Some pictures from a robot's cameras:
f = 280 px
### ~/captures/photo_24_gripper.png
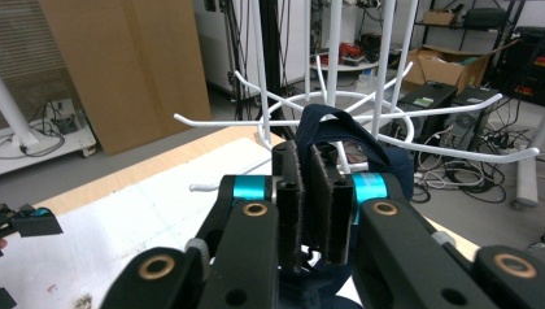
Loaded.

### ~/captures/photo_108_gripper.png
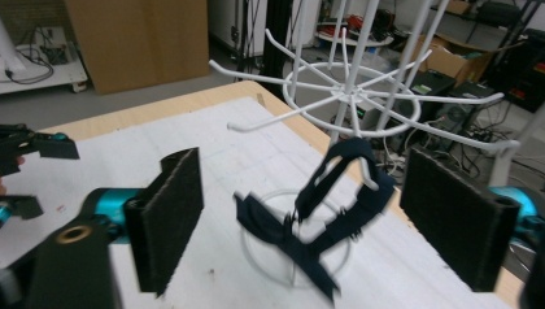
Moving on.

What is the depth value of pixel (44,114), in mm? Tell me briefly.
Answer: Roughly 1554 mm.
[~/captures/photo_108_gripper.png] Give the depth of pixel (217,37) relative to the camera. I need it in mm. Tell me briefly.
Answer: Looks like 2377 mm.
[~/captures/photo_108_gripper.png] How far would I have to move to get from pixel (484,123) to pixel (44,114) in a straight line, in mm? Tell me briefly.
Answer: 2729 mm
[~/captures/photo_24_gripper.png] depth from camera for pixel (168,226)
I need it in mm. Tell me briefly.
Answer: The depth is 392 mm.
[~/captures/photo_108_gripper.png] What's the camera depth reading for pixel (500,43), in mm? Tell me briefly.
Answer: Its depth is about 2402 mm.
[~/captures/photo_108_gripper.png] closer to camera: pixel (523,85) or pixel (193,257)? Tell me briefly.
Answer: That's pixel (193,257).
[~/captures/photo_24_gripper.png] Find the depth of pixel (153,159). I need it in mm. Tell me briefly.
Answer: The depth is 563 mm.
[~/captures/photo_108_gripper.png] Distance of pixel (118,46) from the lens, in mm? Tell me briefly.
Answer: 1644 mm or so.
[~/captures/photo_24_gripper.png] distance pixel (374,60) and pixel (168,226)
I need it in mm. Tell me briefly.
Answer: Best guess: 2966 mm.
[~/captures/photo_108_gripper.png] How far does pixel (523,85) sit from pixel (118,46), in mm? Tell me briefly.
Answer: Around 2901 mm, point to point.
